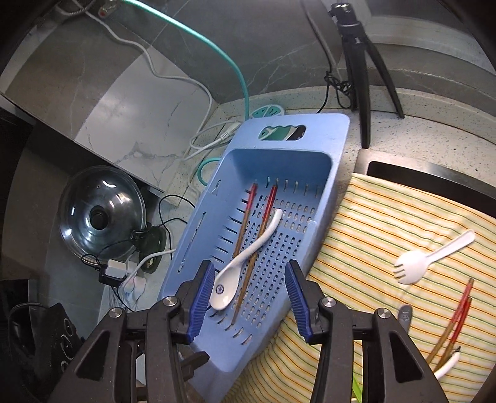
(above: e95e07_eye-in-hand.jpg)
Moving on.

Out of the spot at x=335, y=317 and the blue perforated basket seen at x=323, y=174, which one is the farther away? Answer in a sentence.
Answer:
Ranking the spot at x=335, y=317 and the blue perforated basket seen at x=323, y=174 by depth, the farther comes out as the blue perforated basket seen at x=323, y=174.
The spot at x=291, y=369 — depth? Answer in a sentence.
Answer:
The camera sees the spot at x=291, y=369 at a depth of 0.153 metres.
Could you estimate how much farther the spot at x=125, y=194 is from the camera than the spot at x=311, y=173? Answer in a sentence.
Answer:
The camera's distance to the spot at x=125, y=194 is greater than its distance to the spot at x=311, y=173 by 0.264 metres.
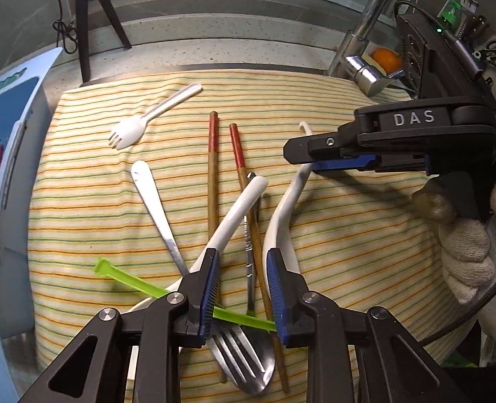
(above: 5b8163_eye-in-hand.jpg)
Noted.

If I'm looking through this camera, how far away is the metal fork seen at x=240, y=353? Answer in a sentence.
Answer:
From where the picture was taken, the metal fork seen at x=240, y=353 is about 0.117 metres away.
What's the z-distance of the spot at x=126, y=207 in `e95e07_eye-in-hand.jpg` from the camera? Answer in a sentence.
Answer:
The spot at x=126, y=207 in `e95e07_eye-in-hand.jpg` sits 0.497 metres from the camera.
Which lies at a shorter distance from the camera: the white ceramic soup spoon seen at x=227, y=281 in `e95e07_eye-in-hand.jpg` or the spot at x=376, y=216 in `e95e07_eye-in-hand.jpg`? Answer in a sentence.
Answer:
Of the white ceramic soup spoon seen at x=227, y=281 in `e95e07_eye-in-hand.jpg` and the spot at x=376, y=216 in `e95e07_eye-in-hand.jpg`, the lower depth value goes to the spot at x=376, y=216 in `e95e07_eye-in-hand.jpg`.
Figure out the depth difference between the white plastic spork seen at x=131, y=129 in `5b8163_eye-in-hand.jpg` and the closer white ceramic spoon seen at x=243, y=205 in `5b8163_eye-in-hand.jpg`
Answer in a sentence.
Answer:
Measured from the camera, the white plastic spork seen at x=131, y=129 in `5b8163_eye-in-hand.jpg` sits behind the white ceramic spoon seen at x=243, y=205 in `5b8163_eye-in-hand.jpg` by 0.029 metres.
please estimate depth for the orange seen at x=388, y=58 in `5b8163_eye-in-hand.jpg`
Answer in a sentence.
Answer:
Along the camera's viewing axis, the orange seen at x=388, y=58 in `5b8163_eye-in-hand.jpg` is 0.352 metres out.
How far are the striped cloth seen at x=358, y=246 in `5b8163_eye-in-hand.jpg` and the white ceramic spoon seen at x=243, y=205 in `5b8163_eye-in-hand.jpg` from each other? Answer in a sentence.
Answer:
The distance separating the striped cloth seen at x=358, y=246 in `5b8163_eye-in-hand.jpg` and the white ceramic spoon seen at x=243, y=205 in `5b8163_eye-in-hand.jpg` is roughly 0.104 metres.
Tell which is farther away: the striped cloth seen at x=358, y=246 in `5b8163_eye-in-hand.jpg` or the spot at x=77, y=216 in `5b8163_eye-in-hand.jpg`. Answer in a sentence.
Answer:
Ranking the striped cloth seen at x=358, y=246 in `5b8163_eye-in-hand.jpg` and the spot at x=77, y=216 in `5b8163_eye-in-hand.jpg` by depth, the farther comes out as the striped cloth seen at x=358, y=246 in `5b8163_eye-in-hand.jpg`.
